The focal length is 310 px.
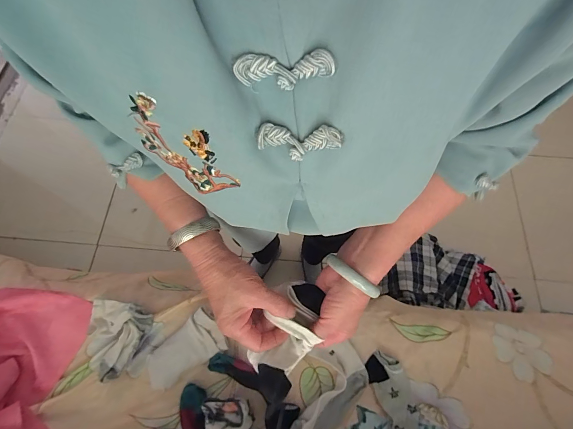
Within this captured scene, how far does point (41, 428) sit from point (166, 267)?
2.302ft

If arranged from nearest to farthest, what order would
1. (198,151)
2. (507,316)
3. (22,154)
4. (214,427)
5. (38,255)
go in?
1. (198,151)
2. (214,427)
3. (507,316)
4. (38,255)
5. (22,154)

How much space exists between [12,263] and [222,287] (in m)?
0.69

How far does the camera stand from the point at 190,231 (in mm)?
344

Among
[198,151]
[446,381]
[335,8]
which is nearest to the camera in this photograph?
[335,8]

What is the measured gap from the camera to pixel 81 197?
1.44 metres

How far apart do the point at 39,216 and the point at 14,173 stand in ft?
0.71

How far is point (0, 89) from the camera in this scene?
144.5cm

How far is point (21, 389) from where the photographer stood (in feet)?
1.90

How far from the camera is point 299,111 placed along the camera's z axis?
185 mm

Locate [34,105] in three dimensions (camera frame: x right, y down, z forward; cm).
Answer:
(-119.8, -51.8, 147.3)

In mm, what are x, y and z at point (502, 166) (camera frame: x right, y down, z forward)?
(214, -48, 308)

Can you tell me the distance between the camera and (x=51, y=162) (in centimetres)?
144.0

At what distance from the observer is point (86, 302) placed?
643 mm

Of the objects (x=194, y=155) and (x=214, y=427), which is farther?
(x=214, y=427)

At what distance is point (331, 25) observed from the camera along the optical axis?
0.15 metres

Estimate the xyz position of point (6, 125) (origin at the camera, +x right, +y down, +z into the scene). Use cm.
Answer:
(-126.7, -40.2, 140.3)

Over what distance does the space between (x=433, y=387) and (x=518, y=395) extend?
0.525 feet

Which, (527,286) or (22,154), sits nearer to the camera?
(527,286)

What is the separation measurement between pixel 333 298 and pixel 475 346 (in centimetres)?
47.3

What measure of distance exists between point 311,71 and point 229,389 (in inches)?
24.61

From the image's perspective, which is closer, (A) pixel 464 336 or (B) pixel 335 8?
(B) pixel 335 8

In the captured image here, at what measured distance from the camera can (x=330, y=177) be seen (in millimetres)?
213
